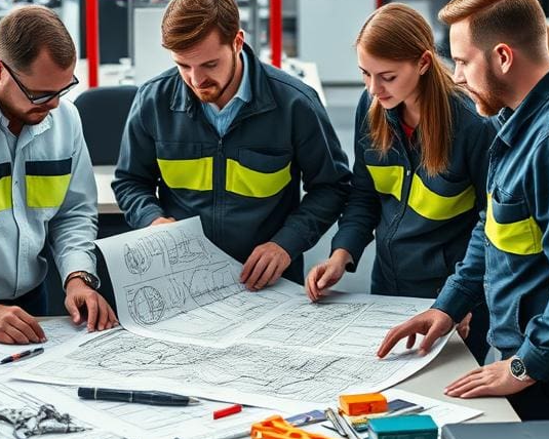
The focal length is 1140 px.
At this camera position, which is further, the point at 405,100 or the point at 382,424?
the point at 405,100

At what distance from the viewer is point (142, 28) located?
4.29m

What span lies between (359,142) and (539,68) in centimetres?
60

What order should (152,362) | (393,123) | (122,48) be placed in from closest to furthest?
1. (152,362)
2. (393,123)
3. (122,48)

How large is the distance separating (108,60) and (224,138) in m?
4.01

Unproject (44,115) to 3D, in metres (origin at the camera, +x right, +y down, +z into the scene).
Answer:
(-0.44, -0.20, 2.14)

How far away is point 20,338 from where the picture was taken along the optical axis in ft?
6.70

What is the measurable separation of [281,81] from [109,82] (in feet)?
8.97

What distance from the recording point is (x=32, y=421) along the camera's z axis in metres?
1.68

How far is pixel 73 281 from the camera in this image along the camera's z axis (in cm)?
219

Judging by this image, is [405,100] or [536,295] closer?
[536,295]

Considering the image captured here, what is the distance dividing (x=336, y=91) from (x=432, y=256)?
8250 millimetres

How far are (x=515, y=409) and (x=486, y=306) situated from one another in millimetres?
375

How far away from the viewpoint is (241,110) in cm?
241

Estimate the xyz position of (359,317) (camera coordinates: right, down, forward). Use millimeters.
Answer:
(162, 186, 2187)

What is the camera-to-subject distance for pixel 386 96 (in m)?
2.23

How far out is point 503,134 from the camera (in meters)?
1.87

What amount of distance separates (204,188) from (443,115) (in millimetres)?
547

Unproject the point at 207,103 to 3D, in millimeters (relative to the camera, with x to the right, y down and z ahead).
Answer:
(-142, -248, 2416)

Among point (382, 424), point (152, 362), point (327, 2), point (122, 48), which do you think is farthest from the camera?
point (327, 2)

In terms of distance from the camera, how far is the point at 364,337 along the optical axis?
2075mm

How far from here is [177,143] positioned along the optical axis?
245 centimetres

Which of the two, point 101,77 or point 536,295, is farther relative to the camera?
point 101,77
